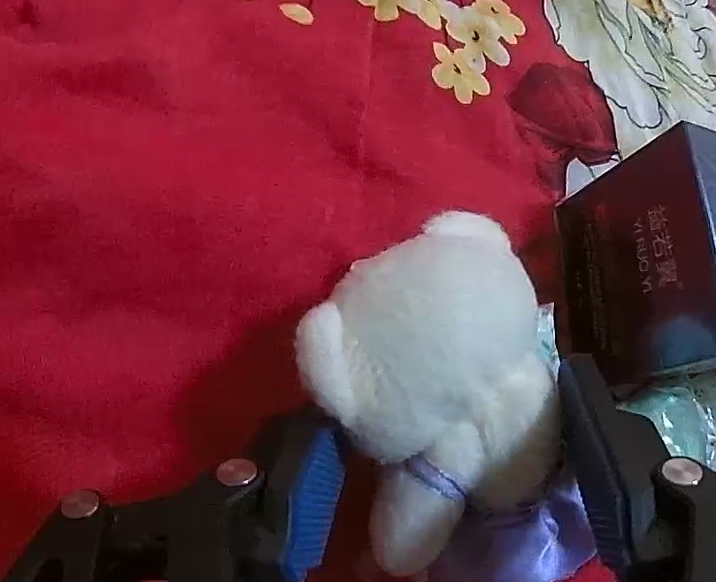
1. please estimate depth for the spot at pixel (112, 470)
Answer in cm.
It's 12 centimetres away.
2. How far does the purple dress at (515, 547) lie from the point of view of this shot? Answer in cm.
Roughly 11 centimetres.
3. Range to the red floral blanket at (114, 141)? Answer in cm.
It's roughly 13 centimetres from the lens.
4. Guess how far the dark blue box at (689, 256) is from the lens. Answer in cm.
About 13 centimetres from the camera.
